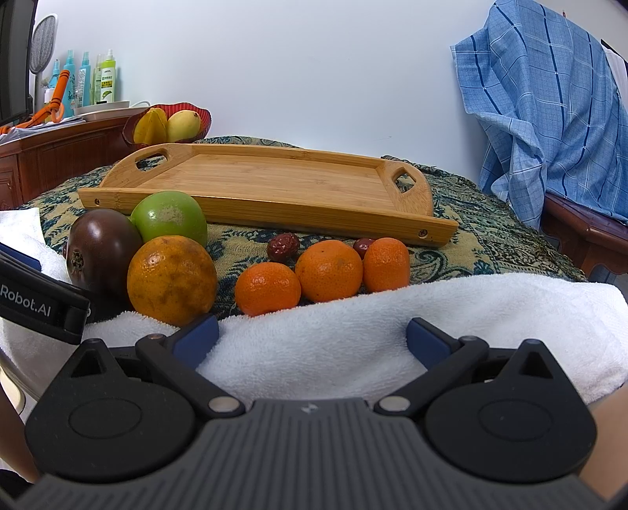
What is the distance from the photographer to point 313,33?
644 mm

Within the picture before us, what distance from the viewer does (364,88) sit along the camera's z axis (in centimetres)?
70.3

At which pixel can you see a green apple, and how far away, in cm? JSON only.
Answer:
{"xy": [169, 218], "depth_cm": 17.6}

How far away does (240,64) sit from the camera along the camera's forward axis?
698mm

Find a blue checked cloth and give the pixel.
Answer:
[550,118]

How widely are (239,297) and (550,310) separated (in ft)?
0.726

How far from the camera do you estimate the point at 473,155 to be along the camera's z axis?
74.6cm

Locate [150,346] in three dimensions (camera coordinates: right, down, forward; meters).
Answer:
(-0.052, 0.031, 0.079)

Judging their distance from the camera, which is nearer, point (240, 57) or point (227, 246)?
point (227, 246)

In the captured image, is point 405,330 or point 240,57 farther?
point 240,57

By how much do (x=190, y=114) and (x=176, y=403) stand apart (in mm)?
635

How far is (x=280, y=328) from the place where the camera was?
13.5 cm

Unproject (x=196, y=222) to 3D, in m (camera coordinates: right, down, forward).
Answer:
(-0.080, -0.019, 0.191)

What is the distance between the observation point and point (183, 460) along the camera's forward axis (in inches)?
1.48

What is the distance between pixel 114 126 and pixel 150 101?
0.279 m

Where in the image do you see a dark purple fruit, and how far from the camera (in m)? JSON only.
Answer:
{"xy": [102, 251], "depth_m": 0.141}

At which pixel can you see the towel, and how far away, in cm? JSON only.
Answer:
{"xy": [471, 314], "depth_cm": 15.6}

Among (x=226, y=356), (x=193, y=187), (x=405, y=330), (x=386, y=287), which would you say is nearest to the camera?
(x=226, y=356)

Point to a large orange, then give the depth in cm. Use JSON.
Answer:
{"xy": [171, 281], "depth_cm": 13.6}

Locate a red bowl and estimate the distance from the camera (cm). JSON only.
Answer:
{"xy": [169, 122], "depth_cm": 54.0}

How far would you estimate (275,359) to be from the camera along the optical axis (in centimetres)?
12.1

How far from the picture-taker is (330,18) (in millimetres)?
618

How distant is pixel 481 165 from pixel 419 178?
0.623m
